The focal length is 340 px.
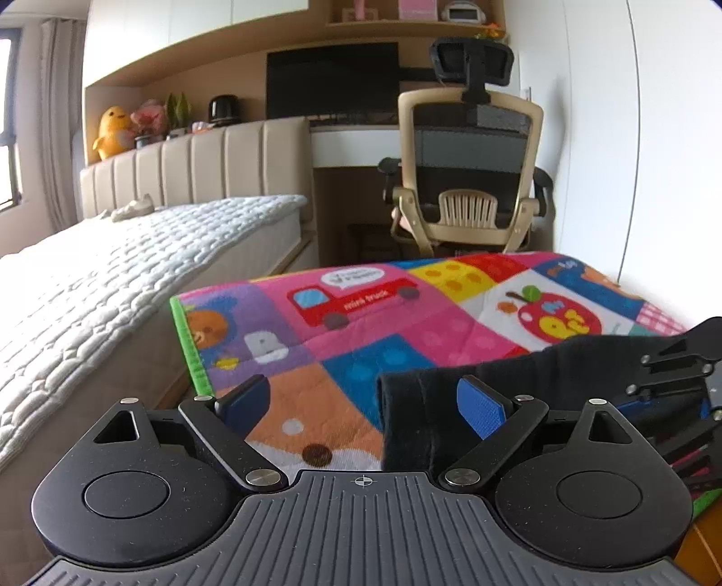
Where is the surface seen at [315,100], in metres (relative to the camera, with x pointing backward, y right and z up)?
(-1.463, -0.219, 0.963)

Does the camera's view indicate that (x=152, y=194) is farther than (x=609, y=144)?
Yes

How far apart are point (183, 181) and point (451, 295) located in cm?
135.3

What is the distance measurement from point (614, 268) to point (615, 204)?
0.512 ft

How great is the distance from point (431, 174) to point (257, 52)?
1.317 metres

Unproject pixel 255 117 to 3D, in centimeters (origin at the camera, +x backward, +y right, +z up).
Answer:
(-163.7, -58.1, 99.2)

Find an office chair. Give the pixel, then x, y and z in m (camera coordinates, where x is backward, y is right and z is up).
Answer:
[469, 171], at (-1.010, 0.354, 0.404)

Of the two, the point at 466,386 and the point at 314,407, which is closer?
the point at 466,386

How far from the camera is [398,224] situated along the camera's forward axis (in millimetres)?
1161

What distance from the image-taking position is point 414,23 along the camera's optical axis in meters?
1.212

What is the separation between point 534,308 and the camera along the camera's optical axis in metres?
0.397

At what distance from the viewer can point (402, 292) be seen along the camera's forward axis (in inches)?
16.22

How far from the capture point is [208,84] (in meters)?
1.556

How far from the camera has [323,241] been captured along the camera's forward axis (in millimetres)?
1563

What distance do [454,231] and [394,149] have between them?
1.481ft

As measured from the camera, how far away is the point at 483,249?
1.061m

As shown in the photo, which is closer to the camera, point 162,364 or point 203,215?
point 162,364

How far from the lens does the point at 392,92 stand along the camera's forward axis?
142.8cm

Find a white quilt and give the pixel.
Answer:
(112, 270)
